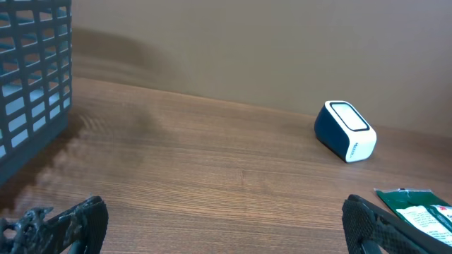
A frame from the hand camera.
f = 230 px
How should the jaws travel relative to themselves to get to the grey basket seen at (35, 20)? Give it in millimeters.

Left: 218 millimetres, up: 68 millimetres, forward: 215 millimetres

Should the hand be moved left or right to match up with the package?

Right

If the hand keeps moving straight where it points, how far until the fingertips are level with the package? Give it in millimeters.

216 millimetres

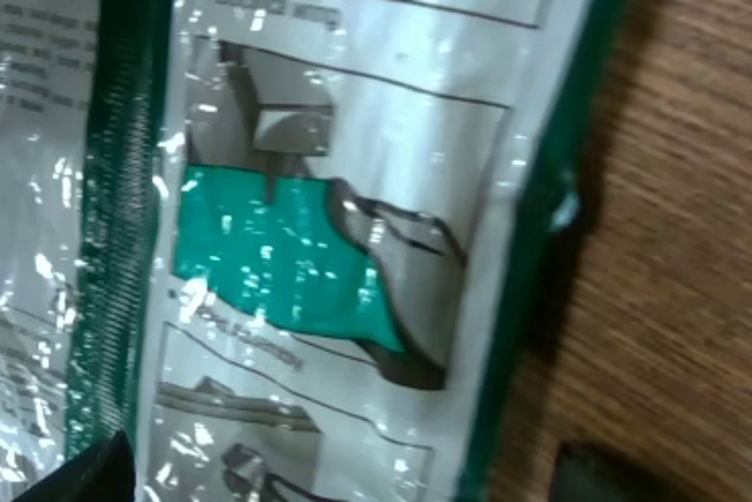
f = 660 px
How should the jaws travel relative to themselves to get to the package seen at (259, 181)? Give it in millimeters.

Left: 12 millimetres, up: 38 millimetres, forward: 18 millimetres

